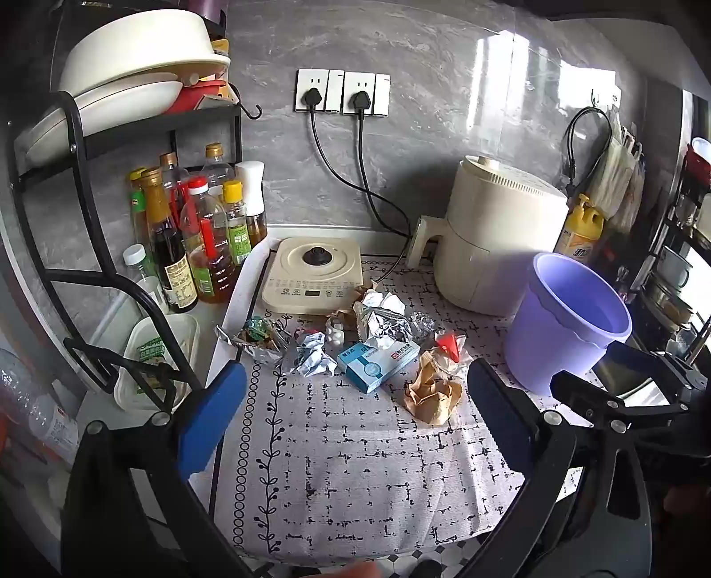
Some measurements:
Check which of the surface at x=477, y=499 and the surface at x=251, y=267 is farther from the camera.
surface at x=251, y=267

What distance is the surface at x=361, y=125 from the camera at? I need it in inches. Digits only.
18.0

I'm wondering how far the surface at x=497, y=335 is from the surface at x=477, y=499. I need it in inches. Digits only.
11.6

